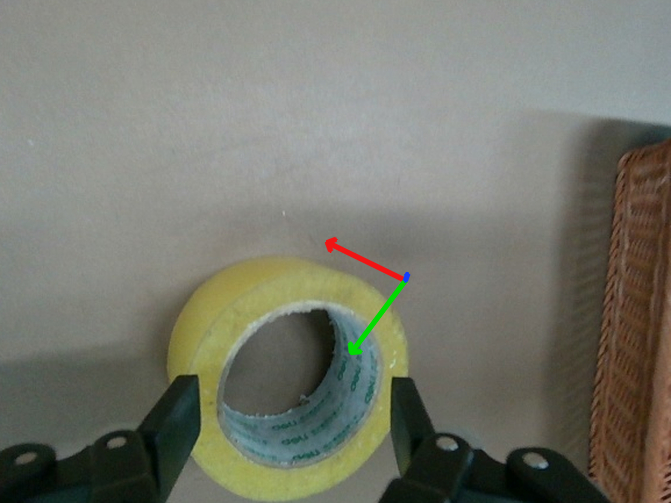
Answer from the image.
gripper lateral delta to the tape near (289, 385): Left: 8 millimetres
